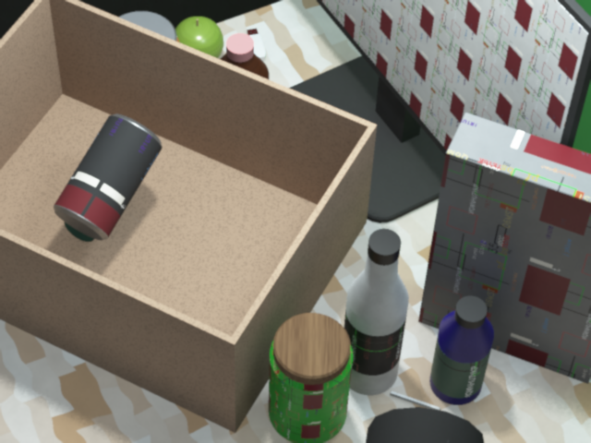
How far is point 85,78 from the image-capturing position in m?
1.801

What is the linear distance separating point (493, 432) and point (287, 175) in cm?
36.8

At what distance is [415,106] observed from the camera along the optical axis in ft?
5.616

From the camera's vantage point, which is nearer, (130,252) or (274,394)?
(274,394)

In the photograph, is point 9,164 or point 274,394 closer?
point 274,394

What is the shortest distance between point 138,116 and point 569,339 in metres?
0.557

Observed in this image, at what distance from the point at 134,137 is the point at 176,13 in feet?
2.057

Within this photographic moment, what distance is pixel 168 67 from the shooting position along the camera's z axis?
170.7 centimetres

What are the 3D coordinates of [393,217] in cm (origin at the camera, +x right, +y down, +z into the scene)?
(10.9, -0.5, 174.9)

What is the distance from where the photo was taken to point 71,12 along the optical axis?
1718mm

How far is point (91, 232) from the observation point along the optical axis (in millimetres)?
1652

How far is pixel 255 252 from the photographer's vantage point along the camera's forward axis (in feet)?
5.650

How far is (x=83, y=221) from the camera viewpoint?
1631mm

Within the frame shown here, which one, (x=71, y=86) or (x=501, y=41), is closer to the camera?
(x=501, y=41)

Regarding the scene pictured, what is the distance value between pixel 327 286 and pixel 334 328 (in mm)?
192

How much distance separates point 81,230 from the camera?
1674 millimetres

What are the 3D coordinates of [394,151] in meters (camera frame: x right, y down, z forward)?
(0.113, -0.079, 1.801)
